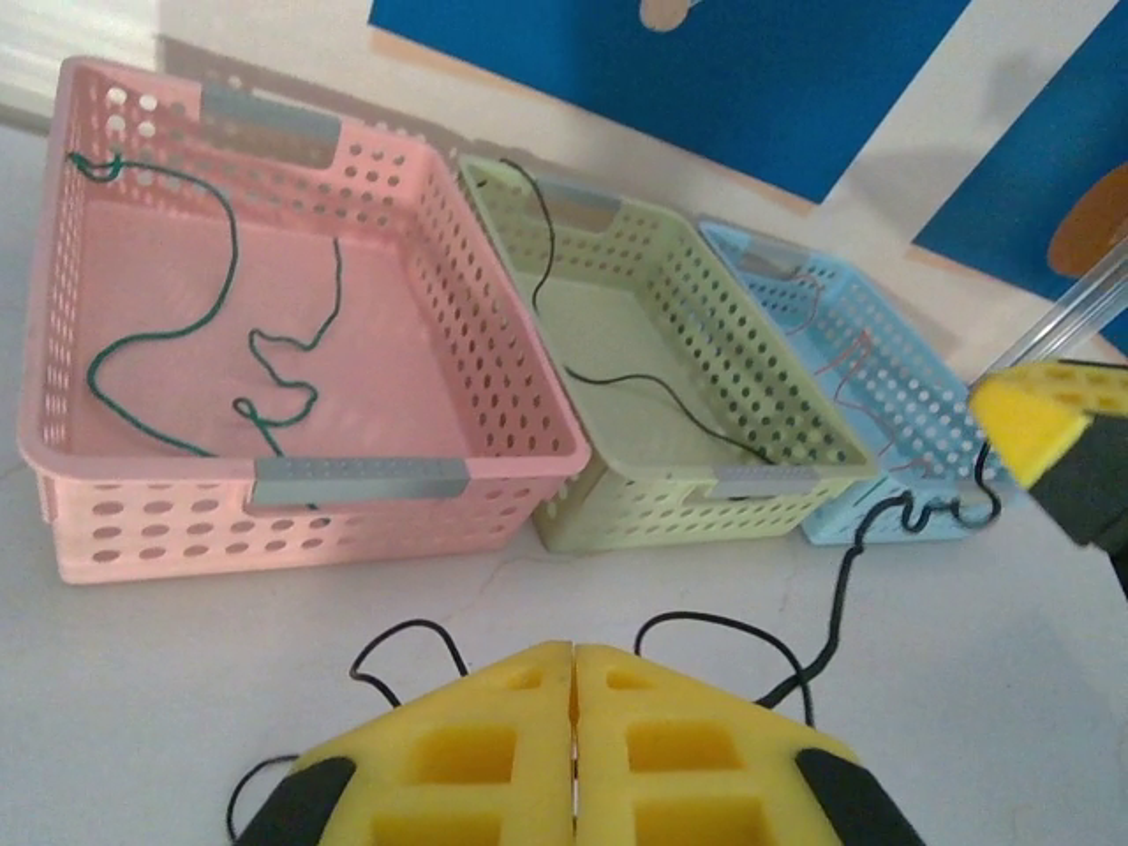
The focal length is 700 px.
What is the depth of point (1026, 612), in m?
0.541
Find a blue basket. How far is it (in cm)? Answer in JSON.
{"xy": [903, 400], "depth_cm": 63.0}
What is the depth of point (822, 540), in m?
0.477
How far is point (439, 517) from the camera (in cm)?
30.8
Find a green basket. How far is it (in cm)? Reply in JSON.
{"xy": [637, 298], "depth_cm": 61.8}
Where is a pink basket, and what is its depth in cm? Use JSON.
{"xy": [441, 430], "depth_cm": 40.0}
